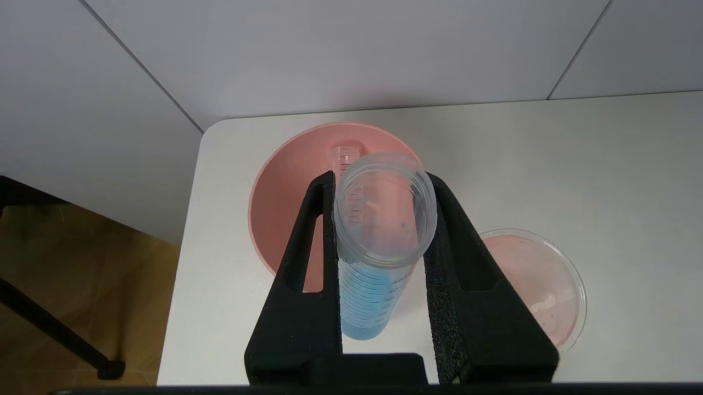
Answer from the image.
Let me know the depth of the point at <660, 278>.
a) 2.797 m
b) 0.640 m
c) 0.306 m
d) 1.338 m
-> c
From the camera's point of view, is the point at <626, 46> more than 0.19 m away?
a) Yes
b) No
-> a
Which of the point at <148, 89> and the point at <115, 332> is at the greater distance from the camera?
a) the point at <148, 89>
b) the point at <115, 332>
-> b
